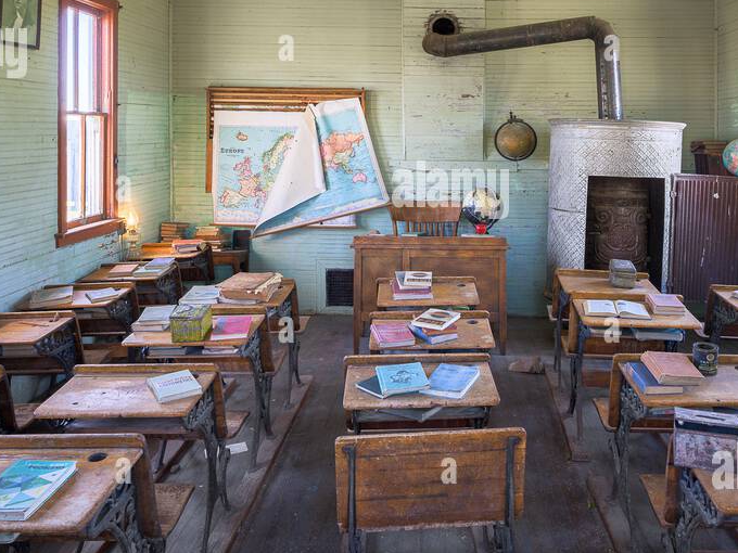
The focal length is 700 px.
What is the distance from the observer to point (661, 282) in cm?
703

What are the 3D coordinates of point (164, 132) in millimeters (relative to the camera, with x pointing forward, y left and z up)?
(8707, 2412, 1743)

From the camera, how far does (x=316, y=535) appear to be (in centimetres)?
386

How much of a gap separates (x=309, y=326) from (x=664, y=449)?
15.4 feet

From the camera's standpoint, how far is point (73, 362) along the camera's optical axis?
16.8 ft

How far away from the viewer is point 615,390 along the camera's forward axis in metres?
3.62

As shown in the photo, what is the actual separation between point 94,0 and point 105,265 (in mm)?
2521

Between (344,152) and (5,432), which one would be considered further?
(344,152)

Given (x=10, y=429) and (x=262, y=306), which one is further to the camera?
(x=262, y=306)

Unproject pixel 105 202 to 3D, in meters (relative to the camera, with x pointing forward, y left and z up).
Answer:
(7.36, 2.59, 0.76)

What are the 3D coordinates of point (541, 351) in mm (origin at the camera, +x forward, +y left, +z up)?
(7033, -1767, -762)

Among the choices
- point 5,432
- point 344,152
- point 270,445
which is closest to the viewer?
point 5,432

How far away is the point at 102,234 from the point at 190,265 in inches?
40.0

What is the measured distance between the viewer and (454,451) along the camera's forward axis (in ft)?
8.84

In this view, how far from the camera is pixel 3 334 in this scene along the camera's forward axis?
4.82 metres

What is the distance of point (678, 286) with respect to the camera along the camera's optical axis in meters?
6.84

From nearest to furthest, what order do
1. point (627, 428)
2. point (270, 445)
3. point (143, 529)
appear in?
1. point (143, 529)
2. point (627, 428)
3. point (270, 445)

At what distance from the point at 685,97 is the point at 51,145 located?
6.90m

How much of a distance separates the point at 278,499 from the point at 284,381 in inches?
80.8

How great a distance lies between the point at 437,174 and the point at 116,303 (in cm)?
419

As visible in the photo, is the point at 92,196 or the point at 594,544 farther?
the point at 92,196

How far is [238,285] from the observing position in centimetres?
573

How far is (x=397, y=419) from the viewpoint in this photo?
389cm
